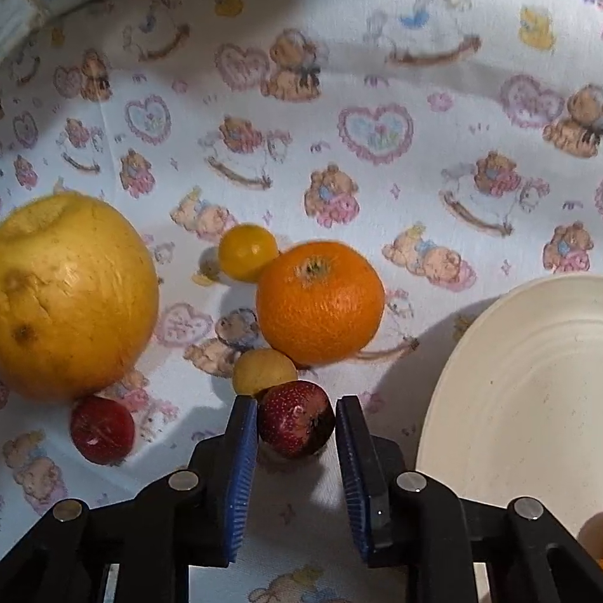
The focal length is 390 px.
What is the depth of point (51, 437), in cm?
14.3
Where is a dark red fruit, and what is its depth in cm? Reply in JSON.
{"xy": [295, 418], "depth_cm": 11.9}
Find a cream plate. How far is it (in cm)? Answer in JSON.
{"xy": [551, 361], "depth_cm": 13.8}
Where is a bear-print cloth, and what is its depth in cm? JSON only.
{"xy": [424, 88], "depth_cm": 14.2}
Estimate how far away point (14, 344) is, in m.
0.109
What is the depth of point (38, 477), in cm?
13.1
